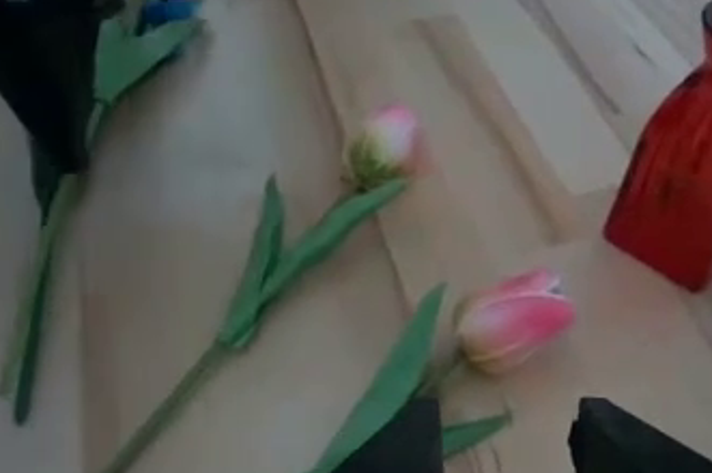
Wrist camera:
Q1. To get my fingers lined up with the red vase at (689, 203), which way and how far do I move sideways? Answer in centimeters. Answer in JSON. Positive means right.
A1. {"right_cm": 8.5}

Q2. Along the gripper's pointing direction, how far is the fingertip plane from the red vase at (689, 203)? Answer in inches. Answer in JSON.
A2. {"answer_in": 7.1}

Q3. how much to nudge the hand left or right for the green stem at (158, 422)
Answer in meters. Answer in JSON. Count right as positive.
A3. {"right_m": -0.122}

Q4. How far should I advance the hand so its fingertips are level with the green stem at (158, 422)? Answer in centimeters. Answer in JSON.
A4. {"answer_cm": 13.9}

